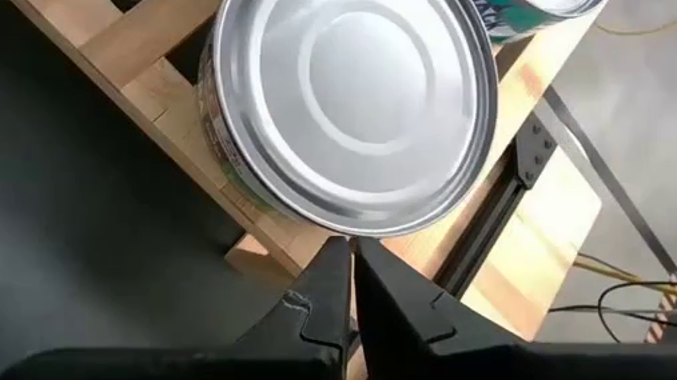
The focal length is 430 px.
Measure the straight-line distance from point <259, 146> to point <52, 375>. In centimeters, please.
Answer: 8.0
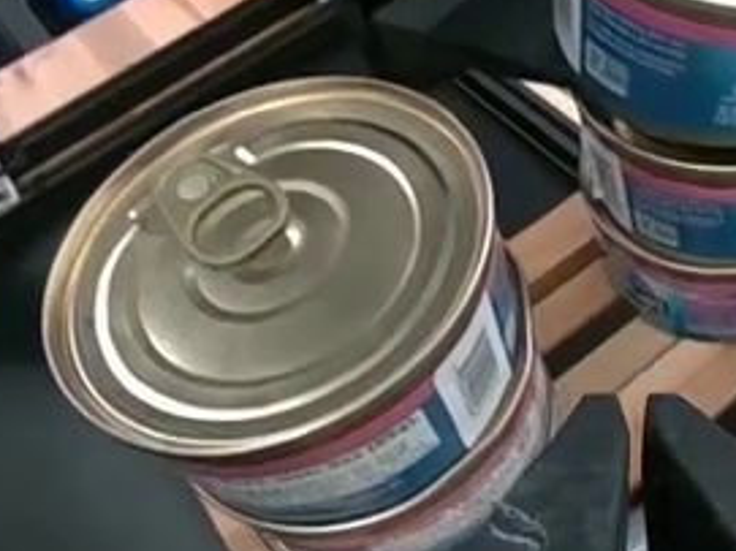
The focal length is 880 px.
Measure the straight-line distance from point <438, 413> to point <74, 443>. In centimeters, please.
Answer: 43.1
